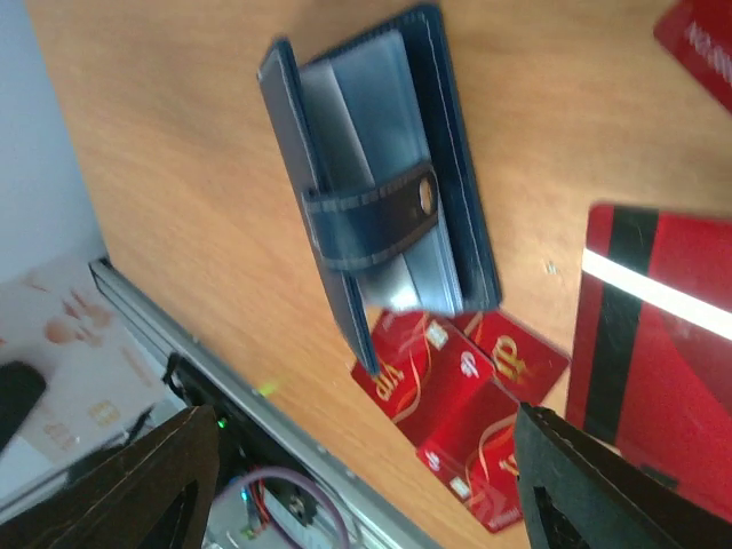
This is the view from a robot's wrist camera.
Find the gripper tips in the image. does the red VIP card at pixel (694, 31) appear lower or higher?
higher
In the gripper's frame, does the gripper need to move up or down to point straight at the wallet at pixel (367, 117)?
up
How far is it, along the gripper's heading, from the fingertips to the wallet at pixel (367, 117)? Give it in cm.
9.1 centimetres
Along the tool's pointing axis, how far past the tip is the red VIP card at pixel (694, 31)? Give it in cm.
3.9 centimetres
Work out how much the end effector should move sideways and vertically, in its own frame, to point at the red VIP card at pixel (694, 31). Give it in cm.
right: 7.1 centimetres and up: 7.7 centimetres
